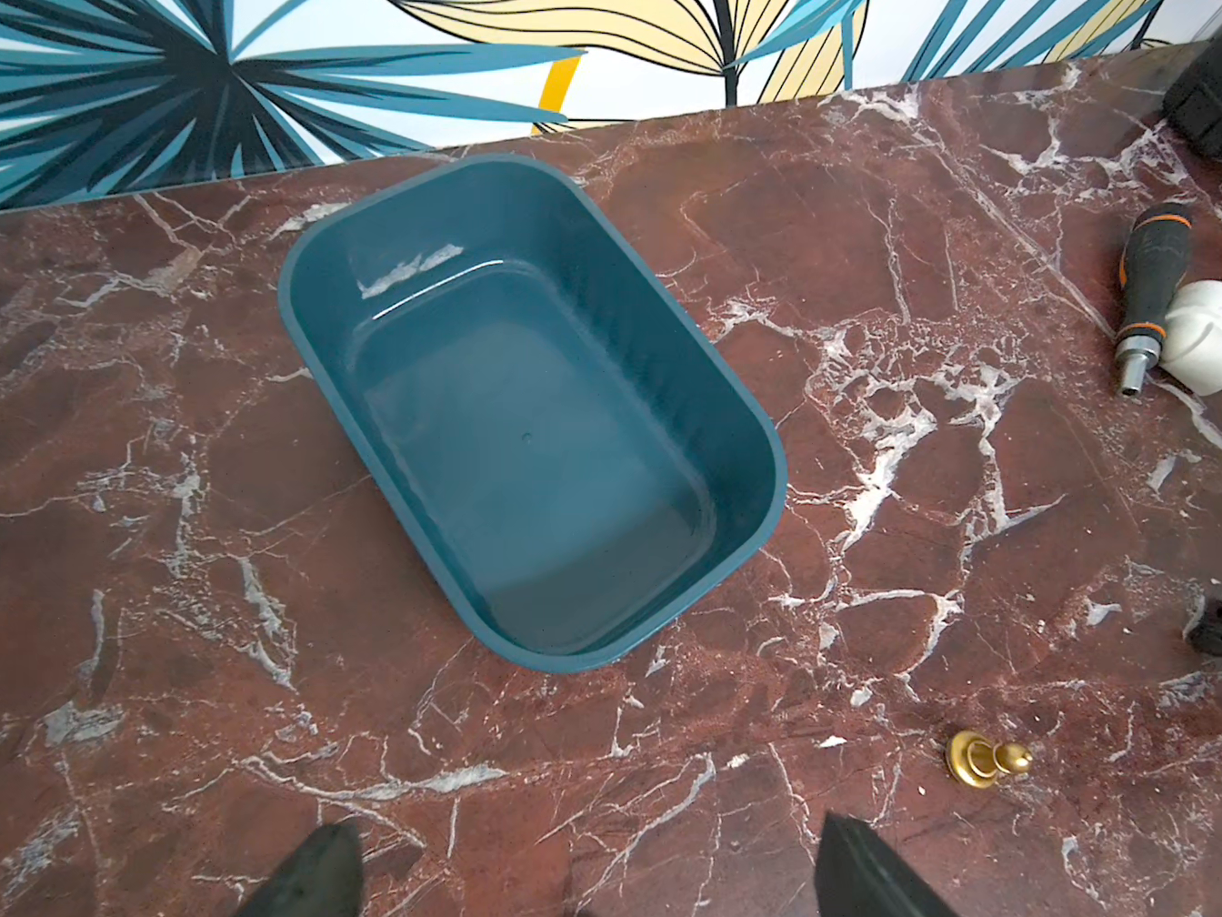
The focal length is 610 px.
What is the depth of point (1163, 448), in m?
0.393
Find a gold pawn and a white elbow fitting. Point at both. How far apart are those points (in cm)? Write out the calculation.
Gold pawn: pixel (981, 761), depth ≈ 29.3 cm
White elbow fitting: pixel (1205, 356), depth ≈ 39.0 cm
Difference across the image ≈ 29.0 cm
Depth difference = 39.0 - 29.3 = 9.7 cm
Distance = √(difference across the image² + depth difference²) = √(29.0² + 9.7²) = 30.6 cm
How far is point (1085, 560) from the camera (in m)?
0.356
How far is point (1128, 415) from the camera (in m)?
0.400
